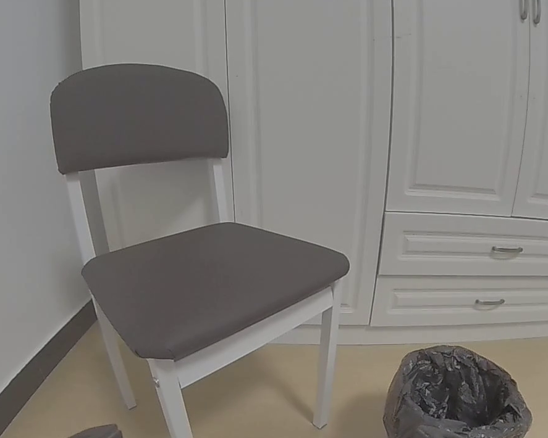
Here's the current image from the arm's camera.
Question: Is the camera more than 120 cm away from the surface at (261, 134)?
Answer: No

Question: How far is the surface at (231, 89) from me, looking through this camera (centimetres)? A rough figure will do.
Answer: Somewhere near 77 cm.

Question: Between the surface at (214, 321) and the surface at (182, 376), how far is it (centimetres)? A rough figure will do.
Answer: That's roughly 8 cm.

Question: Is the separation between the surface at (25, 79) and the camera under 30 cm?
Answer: No

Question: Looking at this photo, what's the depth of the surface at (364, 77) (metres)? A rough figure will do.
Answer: 0.75 m or so.

